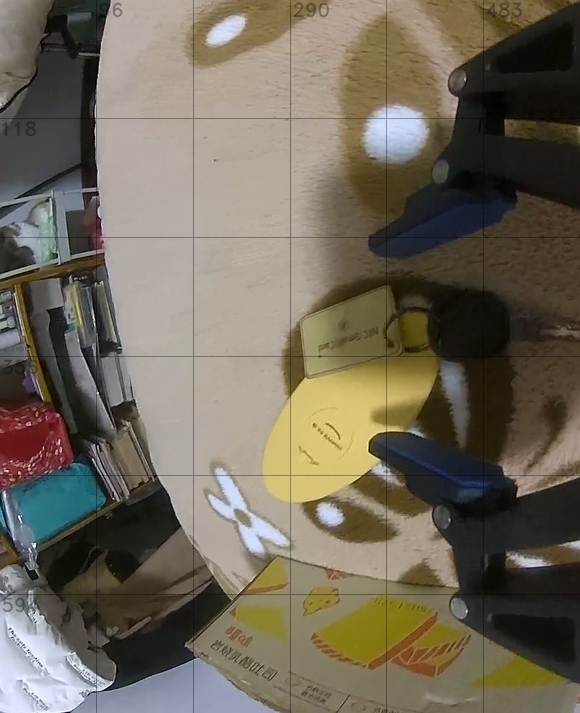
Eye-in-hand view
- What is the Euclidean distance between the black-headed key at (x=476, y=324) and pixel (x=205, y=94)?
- 18.3cm
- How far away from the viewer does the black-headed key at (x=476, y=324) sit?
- 10.6cm
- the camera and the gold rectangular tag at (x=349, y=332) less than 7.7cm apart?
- no
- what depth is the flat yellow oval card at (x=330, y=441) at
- 16.2cm
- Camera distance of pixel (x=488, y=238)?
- 9.9cm
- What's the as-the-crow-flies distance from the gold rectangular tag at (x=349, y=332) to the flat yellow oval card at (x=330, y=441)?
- 5.7cm
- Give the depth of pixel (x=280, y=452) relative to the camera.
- 18.7cm
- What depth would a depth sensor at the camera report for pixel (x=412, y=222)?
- 8.5cm
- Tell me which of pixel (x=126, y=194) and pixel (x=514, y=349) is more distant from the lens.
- pixel (x=126, y=194)
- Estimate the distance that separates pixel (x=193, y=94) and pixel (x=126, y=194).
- 10.2cm
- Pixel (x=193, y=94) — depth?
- 14.7cm
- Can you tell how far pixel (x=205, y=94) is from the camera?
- 14.2cm
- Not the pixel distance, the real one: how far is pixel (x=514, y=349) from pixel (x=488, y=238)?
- 4.3cm
